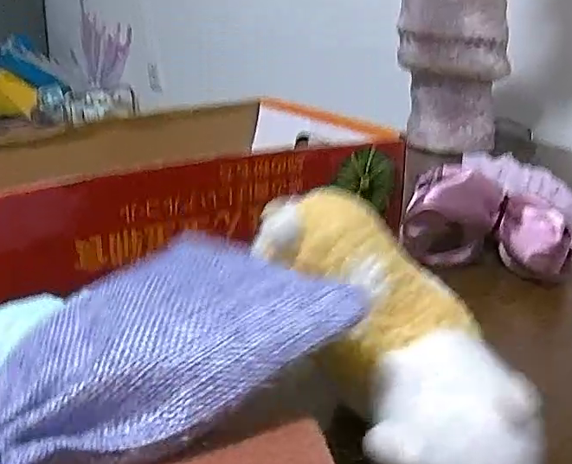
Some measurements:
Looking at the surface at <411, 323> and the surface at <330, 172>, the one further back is the surface at <330, 172>.
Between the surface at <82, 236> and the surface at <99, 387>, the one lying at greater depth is the surface at <82, 236>.
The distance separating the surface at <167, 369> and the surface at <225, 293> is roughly 3 centimeters.
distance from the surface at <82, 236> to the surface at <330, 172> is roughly 17 centimeters
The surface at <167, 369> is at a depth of 15 centimeters.
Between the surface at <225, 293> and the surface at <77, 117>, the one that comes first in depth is the surface at <225, 293>.
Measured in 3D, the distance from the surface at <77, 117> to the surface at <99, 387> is 201 centimeters.
